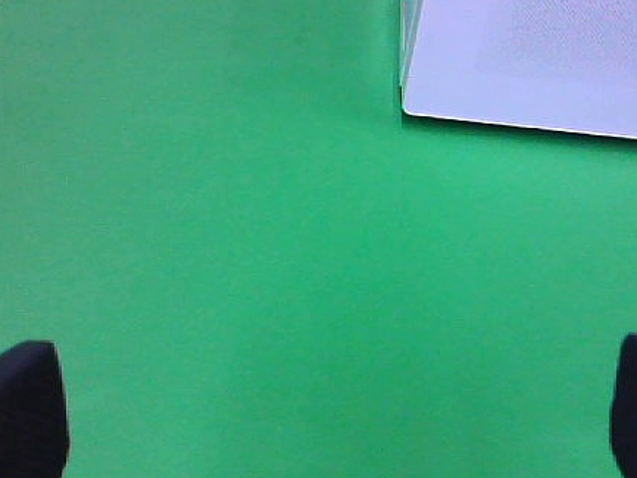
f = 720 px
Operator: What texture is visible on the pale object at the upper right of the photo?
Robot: A fine dotted or mesh-like texture.
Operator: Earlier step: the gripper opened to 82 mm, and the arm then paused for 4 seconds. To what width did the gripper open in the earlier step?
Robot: The gripper opened to 82 mm.
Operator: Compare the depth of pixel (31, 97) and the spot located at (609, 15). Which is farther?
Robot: pixel (31, 97)
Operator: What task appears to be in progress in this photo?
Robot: Unclear; possibly approaching the pale object.
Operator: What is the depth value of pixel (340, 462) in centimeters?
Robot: 38.4
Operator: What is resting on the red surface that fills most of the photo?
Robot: The surface is green, not red; a pale object is on it.
